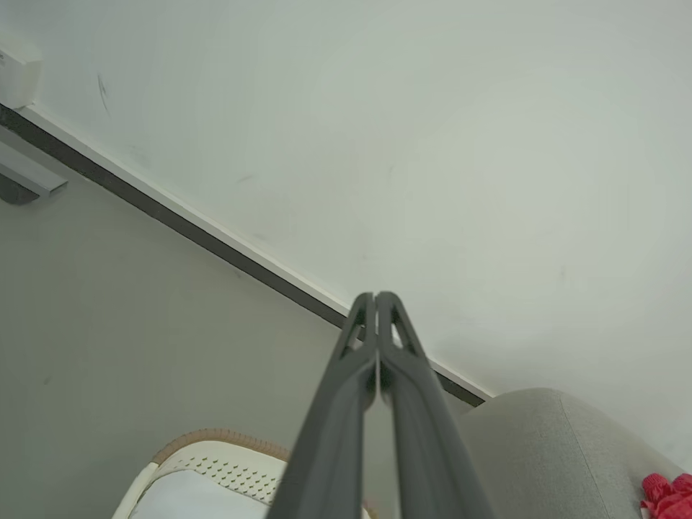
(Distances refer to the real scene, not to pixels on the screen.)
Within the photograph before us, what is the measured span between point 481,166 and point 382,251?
24.9cm

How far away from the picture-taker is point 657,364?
2.648 ft

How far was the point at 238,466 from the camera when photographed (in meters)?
0.405

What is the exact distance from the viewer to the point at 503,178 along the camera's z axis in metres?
0.612

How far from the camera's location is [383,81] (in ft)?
1.815

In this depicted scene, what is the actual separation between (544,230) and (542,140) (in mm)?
174

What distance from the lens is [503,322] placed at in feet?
2.601

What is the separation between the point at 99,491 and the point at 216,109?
0.565 m

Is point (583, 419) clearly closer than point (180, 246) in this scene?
Yes

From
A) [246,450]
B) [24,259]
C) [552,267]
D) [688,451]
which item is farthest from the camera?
[688,451]

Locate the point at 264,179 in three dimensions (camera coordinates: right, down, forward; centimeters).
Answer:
(-15.0, -14.7, 66.5)

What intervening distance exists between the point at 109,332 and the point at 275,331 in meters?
0.289

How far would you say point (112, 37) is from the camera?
0.560 metres

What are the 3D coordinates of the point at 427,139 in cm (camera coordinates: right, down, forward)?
(13.9, -20.3, 59.2)

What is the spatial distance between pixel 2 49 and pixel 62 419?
1.842 feet

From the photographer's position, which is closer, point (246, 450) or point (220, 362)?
point (246, 450)

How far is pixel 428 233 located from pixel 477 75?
0.282 m

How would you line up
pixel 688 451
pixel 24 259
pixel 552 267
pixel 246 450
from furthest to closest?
pixel 688 451
pixel 552 267
pixel 24 259
pixel 246 450

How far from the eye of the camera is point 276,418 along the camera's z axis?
59.5 centimetres

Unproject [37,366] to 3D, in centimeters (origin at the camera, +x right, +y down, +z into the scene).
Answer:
(-39.2, 13.6, 44.6)

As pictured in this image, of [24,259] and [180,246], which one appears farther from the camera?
[180,246]

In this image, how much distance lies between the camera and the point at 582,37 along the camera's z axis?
48.7 centimetres

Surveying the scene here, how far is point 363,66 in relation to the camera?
54.5cm
